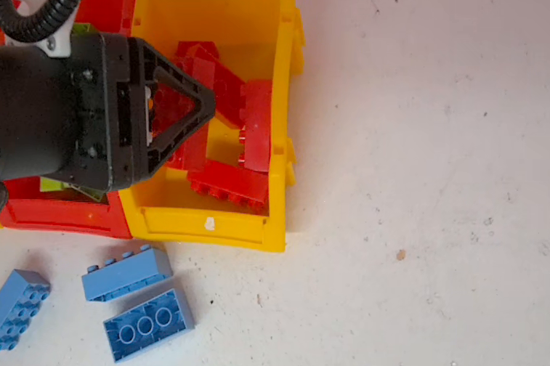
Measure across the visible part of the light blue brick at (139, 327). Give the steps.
Physical size ~ 6.8 cm
Edge pixels: (109, 342), (187, 306)
Size in the image = sqrt((187 - 109)**2 + (342 - 306)**2) = 86 px
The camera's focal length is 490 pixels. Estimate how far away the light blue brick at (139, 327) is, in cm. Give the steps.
Distance = focal length * physical size / size in the image = 490 * 6.8 / 86 = 38.7 cm
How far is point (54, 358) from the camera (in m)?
0.412
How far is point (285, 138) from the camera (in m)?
0.318
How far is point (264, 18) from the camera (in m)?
0.381
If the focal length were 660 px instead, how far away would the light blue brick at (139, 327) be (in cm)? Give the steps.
Distance = focal length * physical size / size in the image = 660 * 6.8 / 86 = 52.2 cm
